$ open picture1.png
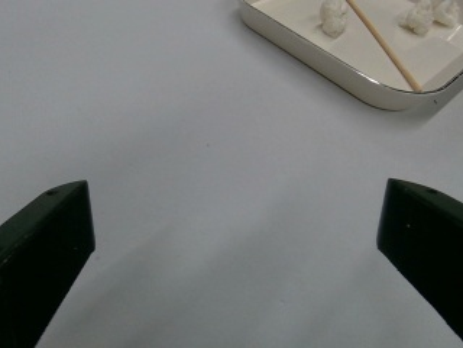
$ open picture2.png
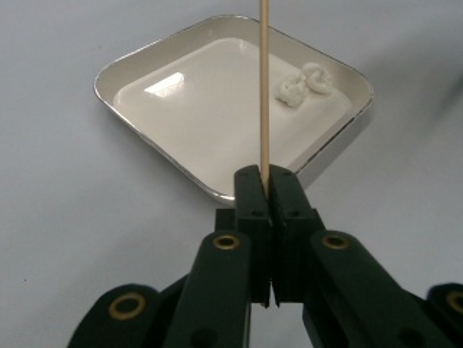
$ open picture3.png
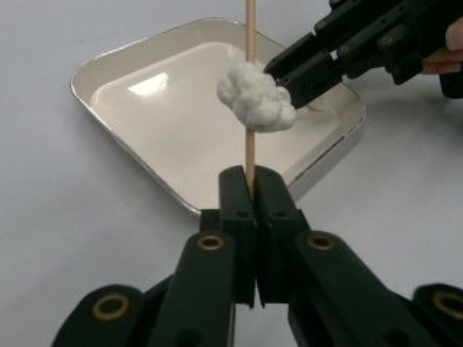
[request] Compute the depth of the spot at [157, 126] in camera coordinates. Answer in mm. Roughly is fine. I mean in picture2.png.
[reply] 206
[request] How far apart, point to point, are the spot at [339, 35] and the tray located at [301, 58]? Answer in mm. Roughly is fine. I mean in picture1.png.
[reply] 48
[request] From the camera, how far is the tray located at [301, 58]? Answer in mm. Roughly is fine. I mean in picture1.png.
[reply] 202
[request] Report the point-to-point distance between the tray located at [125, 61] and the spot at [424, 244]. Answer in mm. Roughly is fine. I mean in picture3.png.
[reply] 217
